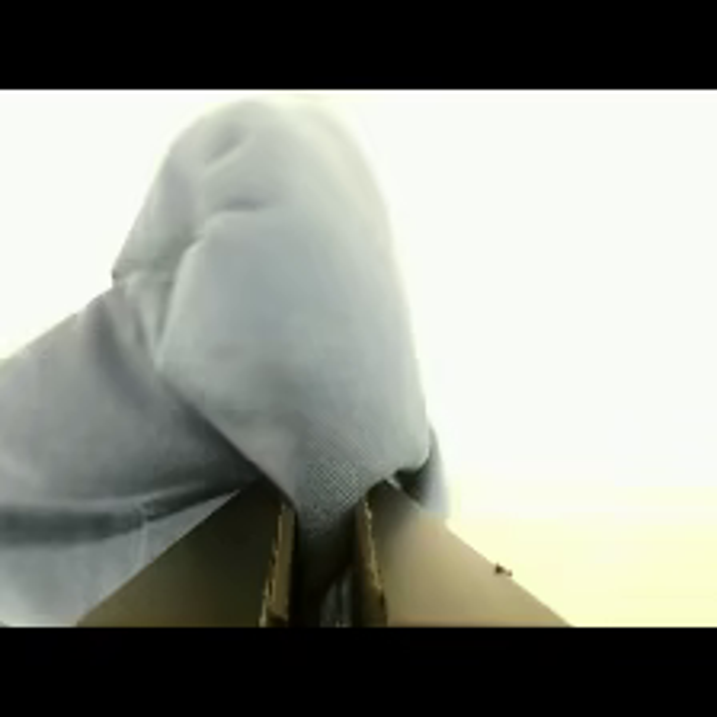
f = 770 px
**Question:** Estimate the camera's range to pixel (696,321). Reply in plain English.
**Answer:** Looking through the camera, pixel (696,321) is about 44.9 cm away.

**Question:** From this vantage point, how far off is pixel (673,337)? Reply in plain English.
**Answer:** The z-distance from the camera to pixel (673,337) is 44.6 cm.

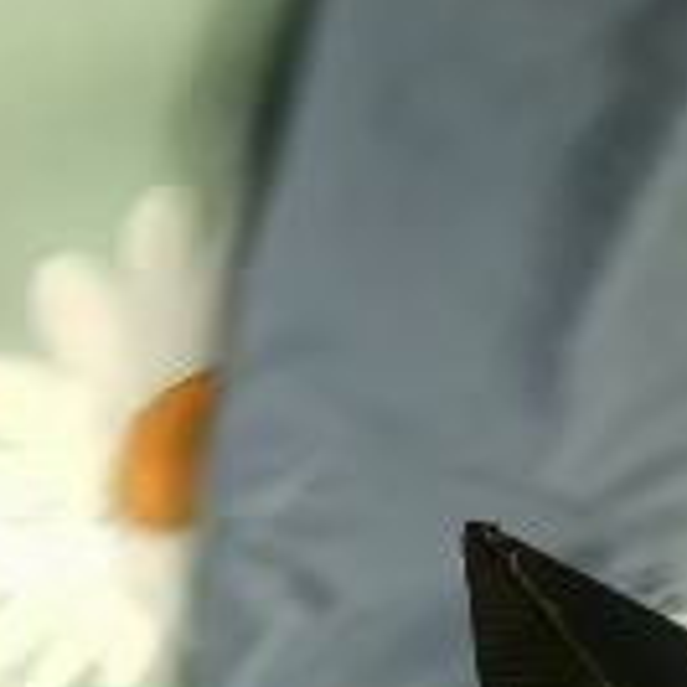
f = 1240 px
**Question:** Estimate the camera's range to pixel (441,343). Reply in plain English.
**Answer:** Looking through the camera, pixel (441,343) is about 27.7 cm away.

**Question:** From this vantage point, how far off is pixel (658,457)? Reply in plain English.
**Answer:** The z-distance from the camera to pixel (658,457) is 38.4 cm.

